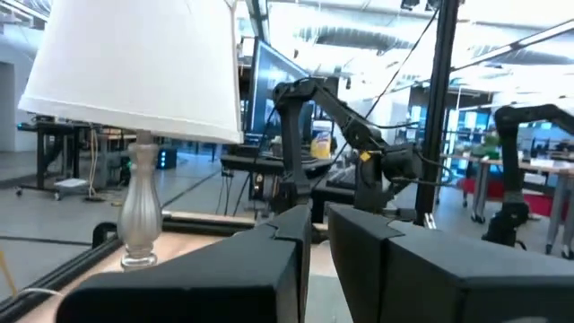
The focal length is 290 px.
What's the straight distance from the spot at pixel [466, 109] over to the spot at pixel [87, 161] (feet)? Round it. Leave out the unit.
20
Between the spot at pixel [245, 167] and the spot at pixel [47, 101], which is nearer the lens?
spot at pixel [47, 101]
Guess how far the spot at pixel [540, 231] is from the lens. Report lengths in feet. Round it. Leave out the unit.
12
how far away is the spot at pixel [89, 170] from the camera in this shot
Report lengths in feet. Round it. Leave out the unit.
15
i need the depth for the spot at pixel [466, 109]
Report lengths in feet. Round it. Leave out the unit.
16
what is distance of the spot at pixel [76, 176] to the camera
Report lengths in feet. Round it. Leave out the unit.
14
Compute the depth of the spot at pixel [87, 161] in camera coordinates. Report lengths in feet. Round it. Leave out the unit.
15
